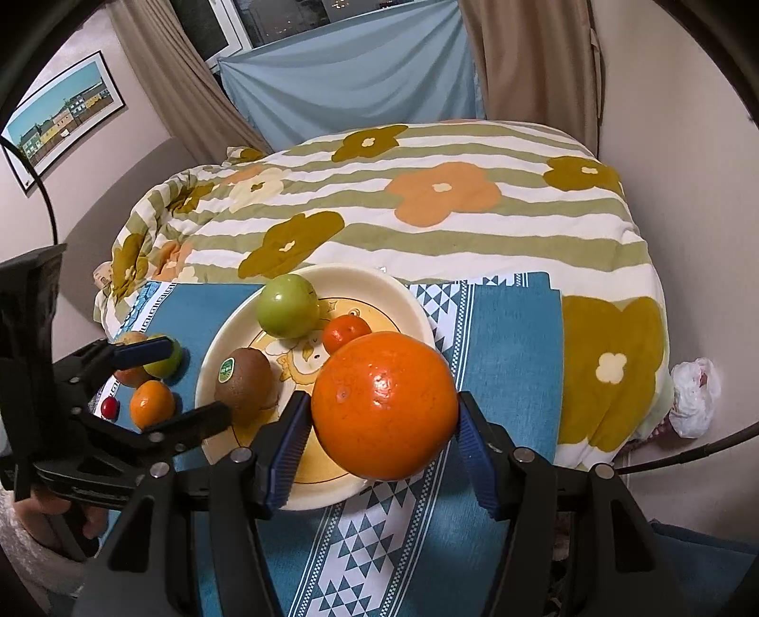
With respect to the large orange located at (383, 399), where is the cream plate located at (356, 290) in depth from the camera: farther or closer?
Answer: farther
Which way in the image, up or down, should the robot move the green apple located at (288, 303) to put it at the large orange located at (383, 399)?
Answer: down
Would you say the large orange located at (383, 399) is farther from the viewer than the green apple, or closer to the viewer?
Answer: closer
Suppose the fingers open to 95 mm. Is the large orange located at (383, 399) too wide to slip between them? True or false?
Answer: false
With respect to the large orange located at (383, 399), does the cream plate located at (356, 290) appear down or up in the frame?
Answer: up
